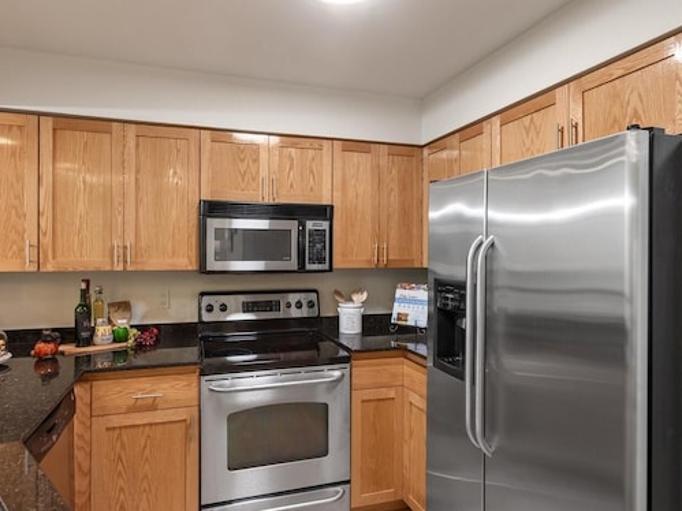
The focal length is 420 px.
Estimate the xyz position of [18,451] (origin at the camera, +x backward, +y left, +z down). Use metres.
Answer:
(-1.00, 0.81, 0.49)

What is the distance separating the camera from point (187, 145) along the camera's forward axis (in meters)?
2.25

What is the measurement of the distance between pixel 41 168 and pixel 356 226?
5.62ft

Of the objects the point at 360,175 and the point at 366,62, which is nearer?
the point at 366,62

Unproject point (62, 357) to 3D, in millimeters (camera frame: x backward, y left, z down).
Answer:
(-1902, 1329, 485)

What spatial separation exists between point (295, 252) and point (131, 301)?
3.32 feet

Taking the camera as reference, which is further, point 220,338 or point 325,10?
point 220,338

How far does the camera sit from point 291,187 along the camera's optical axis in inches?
97.1

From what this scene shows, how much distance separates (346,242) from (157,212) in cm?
110

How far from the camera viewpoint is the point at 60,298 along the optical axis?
2.26 m

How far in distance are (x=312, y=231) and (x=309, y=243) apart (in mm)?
73

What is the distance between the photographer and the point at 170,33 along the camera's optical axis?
1.84 metres

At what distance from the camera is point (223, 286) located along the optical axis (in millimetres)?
2600

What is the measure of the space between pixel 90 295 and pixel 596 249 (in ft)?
7.58

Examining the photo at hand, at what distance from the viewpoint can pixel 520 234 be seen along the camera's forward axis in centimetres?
131

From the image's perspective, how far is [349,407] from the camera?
7.13 ft

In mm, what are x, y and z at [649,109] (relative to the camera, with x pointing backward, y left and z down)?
(-1509, -1015, -482)

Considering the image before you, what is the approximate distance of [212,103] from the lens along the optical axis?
7.45ft

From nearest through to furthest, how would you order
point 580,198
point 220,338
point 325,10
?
point 580,198 → point 325,10 → point 220,338

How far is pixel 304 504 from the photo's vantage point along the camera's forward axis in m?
2.07

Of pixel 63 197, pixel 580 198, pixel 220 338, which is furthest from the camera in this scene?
pixel 220 338

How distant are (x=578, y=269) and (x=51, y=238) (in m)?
2.22
